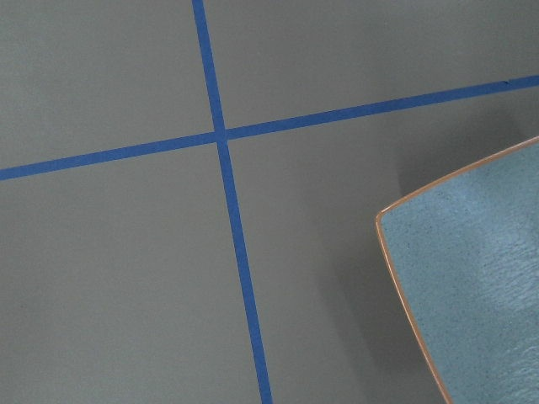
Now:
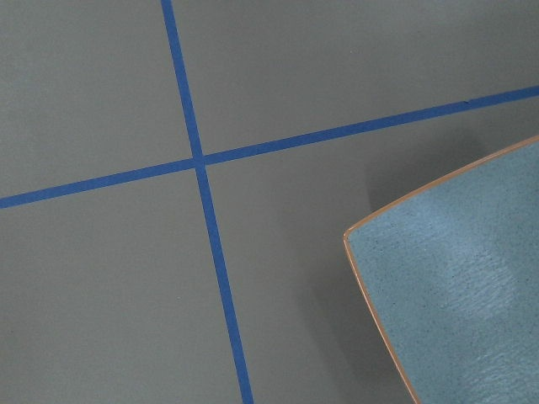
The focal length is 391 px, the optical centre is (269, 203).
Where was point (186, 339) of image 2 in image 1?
[202, 320]
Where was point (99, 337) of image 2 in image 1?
[112, 315]
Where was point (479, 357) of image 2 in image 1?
[510, 349]
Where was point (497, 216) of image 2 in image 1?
[537, 204]
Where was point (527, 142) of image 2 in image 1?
out of view
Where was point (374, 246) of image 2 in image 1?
[406, 230]
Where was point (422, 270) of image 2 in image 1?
[455, 257]
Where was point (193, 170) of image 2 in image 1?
[214, 144]
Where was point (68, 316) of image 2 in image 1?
[81, 291]
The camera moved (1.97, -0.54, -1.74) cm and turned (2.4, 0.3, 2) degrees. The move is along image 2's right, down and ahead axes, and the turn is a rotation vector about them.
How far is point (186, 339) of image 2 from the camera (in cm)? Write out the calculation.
Match in image 1: (202, 320)
Lens distortion: small
With the camera's turn undone = (202, 320) rotated by (-2.4, -0.3, -2) degrees = (203, 341)
Disparity in x = 203 - 186 = 17 px
Pixels from centre = 203 - 269 = -66 px
Depth = (focal length × move right - pixels from centre × move ahead) / disparity = (391 × 1.97 - (-66) × (-1.74)) / 17 = (770.27 - 114.84) / 17 = 655.43 / 17 = 38.6 cm
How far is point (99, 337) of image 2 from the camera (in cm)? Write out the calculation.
Match in image 1: (112, 315)
Lens distortion: small
With the camera's turn undone = (112, 315) rotated by (-2.4, -0.3, -2) degrees = (112, 339)
Disparity in x = 112 - 99 = 13 px
Pixels from centre = 112 - 269 = -157 px
Depth = (focal length × move right - pixels from centre × move ahead) / disparity = (391 × 1.97 - (-157) × (-1.74)) / 13 = (770.27 - 273.18) / 13 = 497.09 / 13 = 38.2 cm
